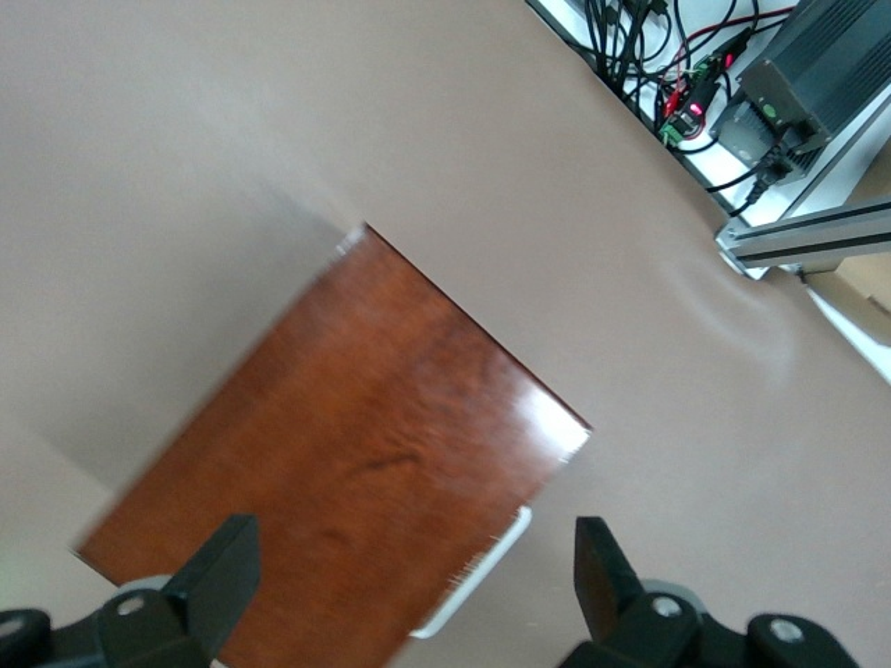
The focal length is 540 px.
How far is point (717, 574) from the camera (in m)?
0.713
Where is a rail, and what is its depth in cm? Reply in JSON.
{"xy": [822, 238], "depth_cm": 49.6}
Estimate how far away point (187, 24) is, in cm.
60.3
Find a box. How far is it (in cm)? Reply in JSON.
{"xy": [348, 446], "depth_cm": 43.6}
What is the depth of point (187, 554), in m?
0.424
